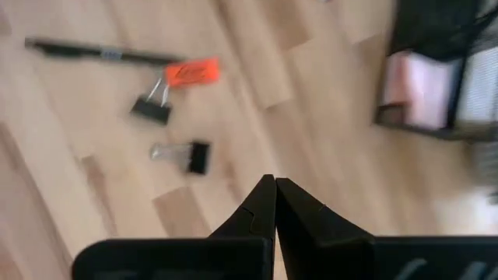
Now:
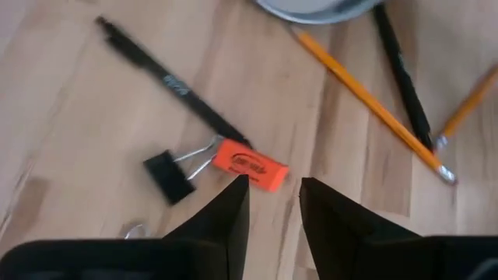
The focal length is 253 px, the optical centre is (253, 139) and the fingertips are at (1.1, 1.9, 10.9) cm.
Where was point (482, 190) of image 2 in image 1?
out of view
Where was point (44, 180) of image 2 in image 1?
[90, 156]
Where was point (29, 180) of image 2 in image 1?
[82, 160]
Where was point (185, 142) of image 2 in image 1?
[145, 84]
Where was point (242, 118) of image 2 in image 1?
[167, 42]
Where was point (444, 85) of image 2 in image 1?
out of view
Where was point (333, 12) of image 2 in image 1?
out of view
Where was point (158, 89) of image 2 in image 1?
[101, 64]
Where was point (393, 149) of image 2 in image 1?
out of view
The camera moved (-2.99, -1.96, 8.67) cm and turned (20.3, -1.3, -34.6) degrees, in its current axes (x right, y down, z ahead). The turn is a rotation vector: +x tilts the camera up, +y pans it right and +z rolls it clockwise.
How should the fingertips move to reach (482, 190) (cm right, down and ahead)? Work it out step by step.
In image 1: out of view, so can't triangulate
Estimated depth ~ 20.9 cm
Right of the camera ~ 19.2 cm
Down from the camera ~ 4.3 cm
From the fingertips = (right, down, depth) - fingertips = (19.2, 4.3, 20.9) - (1.1, 1.9, 10.9) = (18.1, 2.4, 10.0) cm
Between the fingers? no
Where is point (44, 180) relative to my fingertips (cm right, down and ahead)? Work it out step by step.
In image 1: (90, 156)
Lens distortion: small
Corrected for the turn = (90, 156) rotated by (-20.3, 1.3, 34.6) degrees = (88, 146)
Parallax in x = 88 - 44 = 44 px
Pixels from centre = 88 - 253 = -165 px
Depth = (focal length * move right - pixels from centre * move ahead) / parallax = (253 * (-2.99) - (-165) * 8.67) / 44 = (-756.47 - (-1430.55)) / 44 = 674.08 / 44 = 15.3 cm
Right of the camera ~ -12.8 cm
Down from the camera ~ 2.5 cm
From the fingertips = (right, down, depth) - fingertips = (-12.8, 2.5, 15.3) - (1.1, 1.9, 10.9) = (-13.9, 0.6, 4.4) cm
Between the fingers? no
